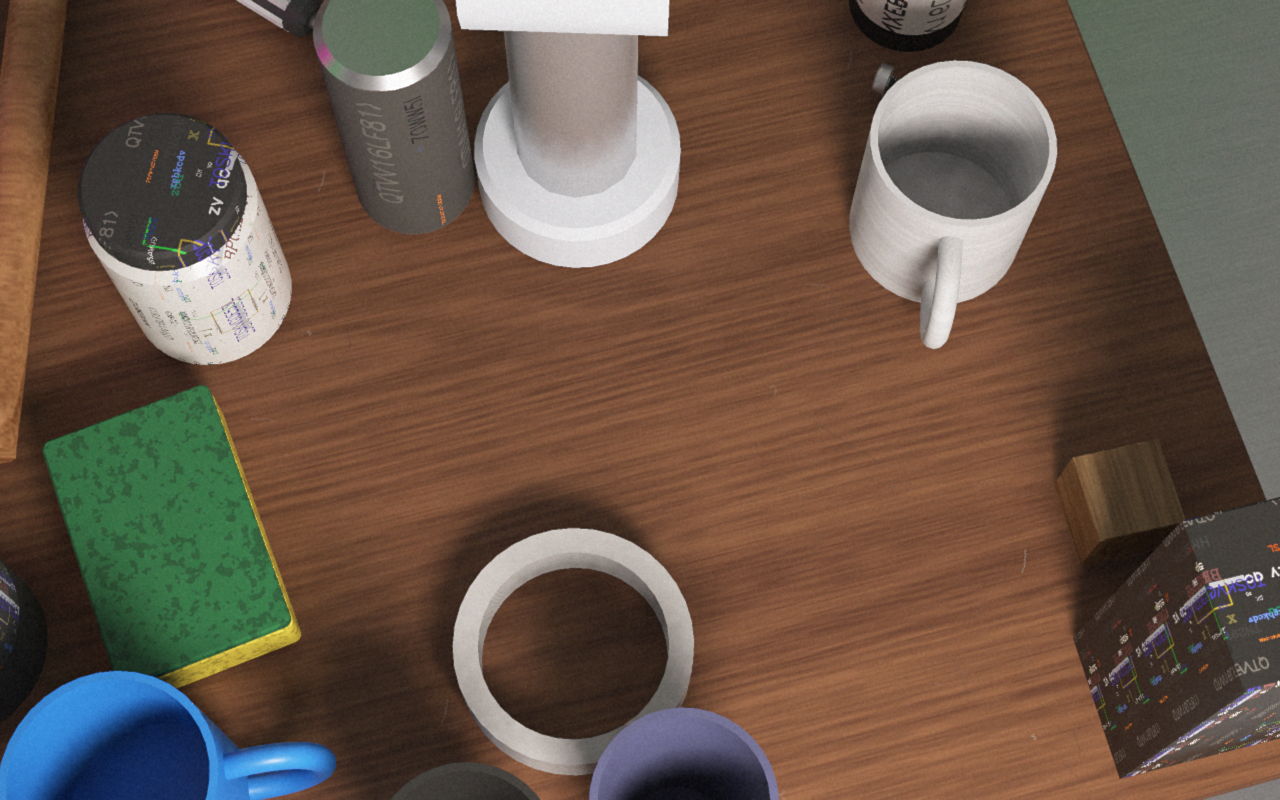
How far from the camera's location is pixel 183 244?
2.384 feet

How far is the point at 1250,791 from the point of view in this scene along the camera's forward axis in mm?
1412

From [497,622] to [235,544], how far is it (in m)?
0.111

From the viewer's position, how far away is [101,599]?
758mm

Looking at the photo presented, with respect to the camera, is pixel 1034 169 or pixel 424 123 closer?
pixel 424 123

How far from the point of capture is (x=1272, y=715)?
690 millimetres

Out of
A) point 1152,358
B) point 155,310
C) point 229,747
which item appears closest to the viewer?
point 229,747

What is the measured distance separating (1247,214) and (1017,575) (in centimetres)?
88.3

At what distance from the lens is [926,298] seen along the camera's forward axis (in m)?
0.816

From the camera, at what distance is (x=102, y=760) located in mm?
763

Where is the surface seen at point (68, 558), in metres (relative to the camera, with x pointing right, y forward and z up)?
(-0.237, 0.796, -0.066)

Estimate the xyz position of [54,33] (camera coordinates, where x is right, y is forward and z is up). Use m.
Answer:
(-0.263, 0.862, 0.165)

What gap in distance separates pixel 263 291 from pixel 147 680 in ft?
0.584

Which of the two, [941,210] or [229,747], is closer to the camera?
[229,747]

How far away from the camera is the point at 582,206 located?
0.816 meters

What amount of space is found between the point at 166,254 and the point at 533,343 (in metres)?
0.173

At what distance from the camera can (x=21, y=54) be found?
851 millimetres
